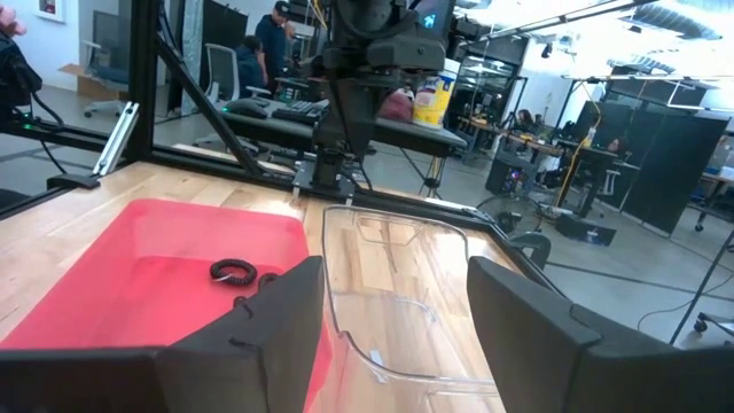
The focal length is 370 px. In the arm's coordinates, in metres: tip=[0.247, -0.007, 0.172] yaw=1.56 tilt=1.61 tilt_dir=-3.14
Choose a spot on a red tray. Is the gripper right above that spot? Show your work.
Red tray: at (135, 296)
Spot straight below the gripper: below the picture
Offset right in the picture ≈ -0.189 m
Offset up in the picture ≈ 0.212 m
Picture right, in the arm's axes = (cos(yaw), sin(yaw)) = (cos(1.56), sin(1.56)) = (0.011, 1.000)
Picture up, in the arm's axes = (-sin(yaw), cos(yaw)) = (-1.000, 0.011)
Move = offset right × picture right + offset up × picture up = -0.189 × (0.011, 1.000) + 0.212 × (-1.000, 0.011) = (-0.214, -0.187) m
Target = tip + move = (0.247, -0.007) + (-0.214, -0.187) = (0.033, -0.194) m
Length of the move = √((-0.214)² + (-0.187)²) = 0.284 m
Lined up (within 0.02 m)? 0.284 ≥ 0.02, so no
